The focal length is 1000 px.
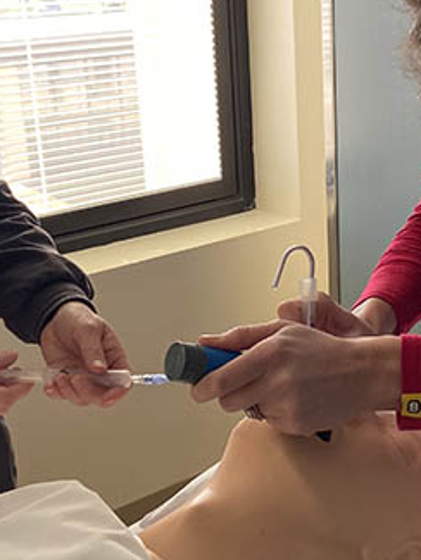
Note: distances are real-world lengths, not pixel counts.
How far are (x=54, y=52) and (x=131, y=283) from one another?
25.3 inches

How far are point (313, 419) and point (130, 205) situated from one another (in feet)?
5.72

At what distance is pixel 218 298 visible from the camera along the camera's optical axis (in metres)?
2.73

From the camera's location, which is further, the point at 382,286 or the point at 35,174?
the point at 35,174

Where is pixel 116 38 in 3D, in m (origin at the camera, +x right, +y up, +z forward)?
(-0.26, 0.66, 2.74)

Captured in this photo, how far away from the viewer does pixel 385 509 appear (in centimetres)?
127

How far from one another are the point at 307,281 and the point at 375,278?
0.28 metres

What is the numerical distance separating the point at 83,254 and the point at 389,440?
146cm

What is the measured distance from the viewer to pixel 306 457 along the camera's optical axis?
50.3 inches

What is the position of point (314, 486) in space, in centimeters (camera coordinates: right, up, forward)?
(13, -26, 126)

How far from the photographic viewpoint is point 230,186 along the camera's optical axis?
2.99 metres

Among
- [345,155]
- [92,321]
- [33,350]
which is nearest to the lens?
[92,321]

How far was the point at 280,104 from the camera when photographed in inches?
113

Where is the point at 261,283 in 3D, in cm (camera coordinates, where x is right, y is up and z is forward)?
(15, -1, 283)

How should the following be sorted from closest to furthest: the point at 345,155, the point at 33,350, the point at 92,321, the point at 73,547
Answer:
the point at 73,547 → the point at 92,321 → the point at 33,350 → the point at 345,155

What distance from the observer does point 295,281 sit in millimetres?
2826

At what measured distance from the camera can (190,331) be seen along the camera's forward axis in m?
2.68

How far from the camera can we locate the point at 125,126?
9.23 ft

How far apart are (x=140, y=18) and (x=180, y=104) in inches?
10.7

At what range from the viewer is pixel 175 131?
290 cm

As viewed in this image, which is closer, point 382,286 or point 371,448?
point 371,448

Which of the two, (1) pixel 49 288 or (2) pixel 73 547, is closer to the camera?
(2) pixel 73 547

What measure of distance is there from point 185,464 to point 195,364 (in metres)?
1.69
